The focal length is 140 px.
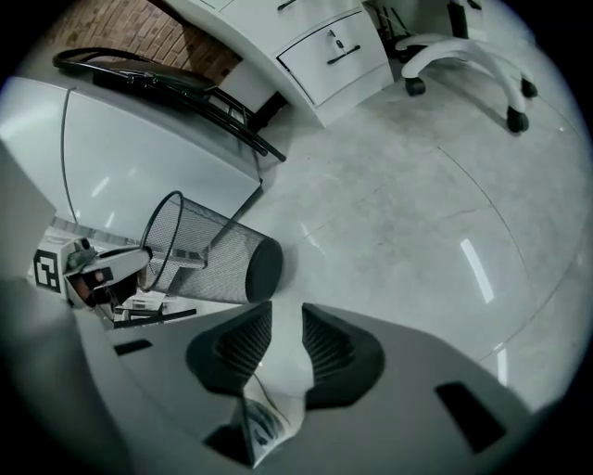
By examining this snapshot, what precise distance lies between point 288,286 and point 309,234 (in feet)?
0.478

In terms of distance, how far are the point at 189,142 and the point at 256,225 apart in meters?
0.328

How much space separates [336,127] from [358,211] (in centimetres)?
30.1

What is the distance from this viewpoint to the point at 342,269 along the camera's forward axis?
0.284 m

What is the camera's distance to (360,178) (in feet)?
0.977

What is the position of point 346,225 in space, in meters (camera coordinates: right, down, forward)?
(0.114, -0.022, 0.299)

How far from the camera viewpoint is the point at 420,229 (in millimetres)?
207

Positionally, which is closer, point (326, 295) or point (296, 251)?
point (326, 295)

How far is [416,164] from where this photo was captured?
0.732 feet

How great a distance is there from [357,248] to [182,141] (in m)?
0.475

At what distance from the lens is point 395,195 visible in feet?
0.805

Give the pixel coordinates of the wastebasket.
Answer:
(208, 253)

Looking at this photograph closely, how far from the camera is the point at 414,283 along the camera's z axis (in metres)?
0.196

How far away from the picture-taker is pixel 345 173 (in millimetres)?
325

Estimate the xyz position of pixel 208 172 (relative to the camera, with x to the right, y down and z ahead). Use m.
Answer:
(-0.244, -0.180, 0.340)

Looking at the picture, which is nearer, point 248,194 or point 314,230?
point 314,230

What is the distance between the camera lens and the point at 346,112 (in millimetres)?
356
